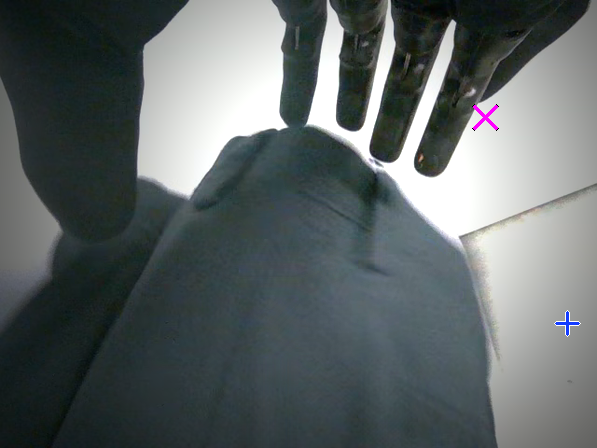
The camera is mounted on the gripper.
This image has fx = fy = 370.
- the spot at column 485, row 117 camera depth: 67 centimeters
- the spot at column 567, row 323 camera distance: 63 centimeters
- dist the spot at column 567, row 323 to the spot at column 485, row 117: 39 centimeters
